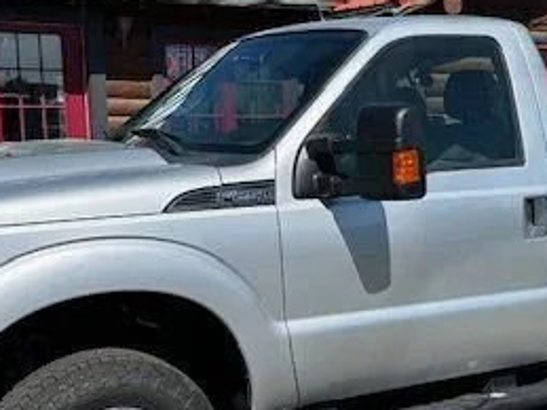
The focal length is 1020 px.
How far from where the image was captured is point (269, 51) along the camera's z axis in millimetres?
4668

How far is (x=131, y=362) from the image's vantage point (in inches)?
145

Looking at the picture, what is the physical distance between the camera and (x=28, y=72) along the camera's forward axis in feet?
34.6

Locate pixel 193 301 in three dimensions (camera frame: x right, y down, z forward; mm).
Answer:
(-290, 351, 3725)

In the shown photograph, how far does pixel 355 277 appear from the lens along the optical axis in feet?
13.2

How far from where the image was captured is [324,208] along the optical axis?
13.0ft

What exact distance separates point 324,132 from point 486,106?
873 mm

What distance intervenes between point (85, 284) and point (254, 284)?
2.12 feet

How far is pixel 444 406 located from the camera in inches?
168

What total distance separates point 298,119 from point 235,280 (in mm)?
699

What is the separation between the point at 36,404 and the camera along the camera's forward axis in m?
3.51

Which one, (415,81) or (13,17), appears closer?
(415,81)

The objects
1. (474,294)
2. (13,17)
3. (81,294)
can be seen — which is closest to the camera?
(81,294)

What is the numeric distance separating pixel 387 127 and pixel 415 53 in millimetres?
808

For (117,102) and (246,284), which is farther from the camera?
(117,102)

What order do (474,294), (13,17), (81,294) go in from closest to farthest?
(81,294) < (474,294) < (13,17)

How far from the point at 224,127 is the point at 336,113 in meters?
0.51

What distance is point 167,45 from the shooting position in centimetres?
1097

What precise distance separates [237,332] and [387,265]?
27.1 inches

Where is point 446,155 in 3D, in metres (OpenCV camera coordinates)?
(0.74, -0.21, 4.32)

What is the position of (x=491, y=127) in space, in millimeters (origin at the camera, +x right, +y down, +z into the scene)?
(958, -338, 4474)

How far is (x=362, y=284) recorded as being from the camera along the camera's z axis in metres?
4.04

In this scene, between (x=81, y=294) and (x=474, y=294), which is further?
(x=474, y=294)
